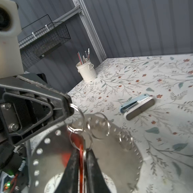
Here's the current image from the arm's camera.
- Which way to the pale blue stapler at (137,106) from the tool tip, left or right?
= right
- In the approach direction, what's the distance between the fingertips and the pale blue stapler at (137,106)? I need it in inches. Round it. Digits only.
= 9
